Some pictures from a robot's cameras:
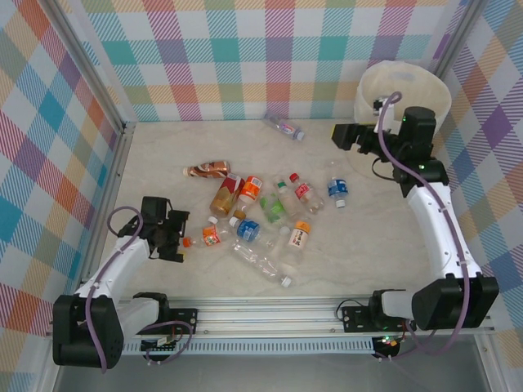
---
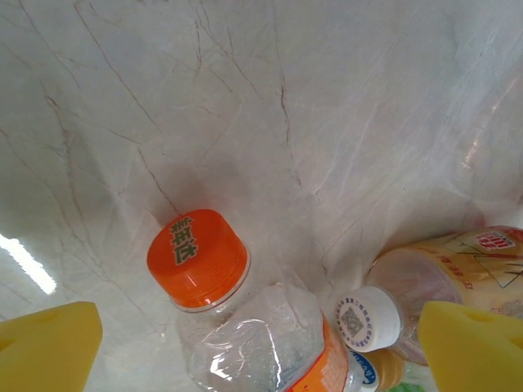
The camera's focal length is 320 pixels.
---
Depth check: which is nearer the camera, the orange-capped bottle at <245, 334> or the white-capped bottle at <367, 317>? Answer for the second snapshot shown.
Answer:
the orange-capped bottle
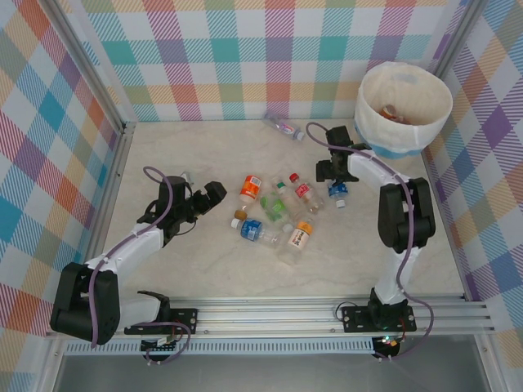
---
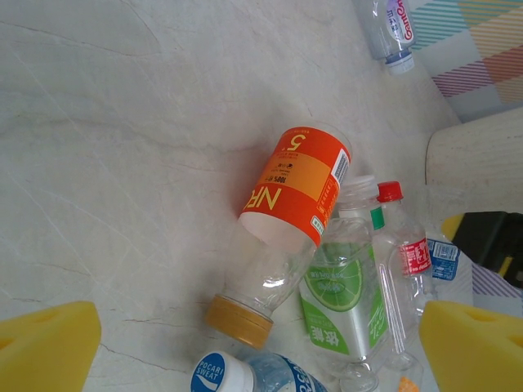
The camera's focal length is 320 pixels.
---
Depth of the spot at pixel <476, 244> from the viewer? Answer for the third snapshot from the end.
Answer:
approximately 199 mm
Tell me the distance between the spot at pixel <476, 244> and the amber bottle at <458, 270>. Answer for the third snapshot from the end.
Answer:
approximately 44 mm
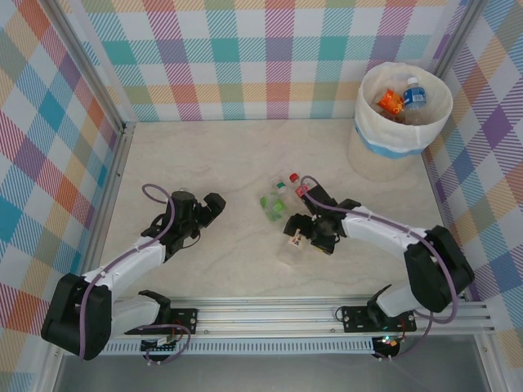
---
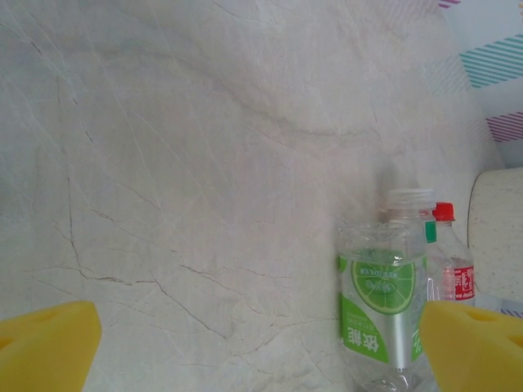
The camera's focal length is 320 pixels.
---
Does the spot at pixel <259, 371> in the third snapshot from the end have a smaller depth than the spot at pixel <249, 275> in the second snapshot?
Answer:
no
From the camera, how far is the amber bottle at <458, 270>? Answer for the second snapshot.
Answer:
approximately 170 mm
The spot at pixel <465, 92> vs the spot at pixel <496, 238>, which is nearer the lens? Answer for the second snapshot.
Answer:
the spot at pixel <465, 92>
